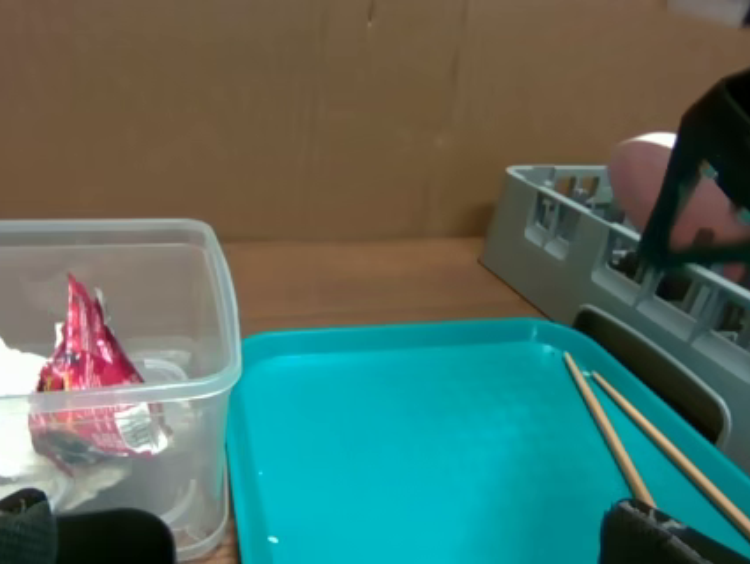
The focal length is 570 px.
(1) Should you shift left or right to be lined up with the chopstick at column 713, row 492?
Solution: Right.
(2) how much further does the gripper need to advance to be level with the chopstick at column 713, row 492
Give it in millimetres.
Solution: 188 millimetres.
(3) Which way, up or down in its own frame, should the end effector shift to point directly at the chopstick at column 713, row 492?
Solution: Down.
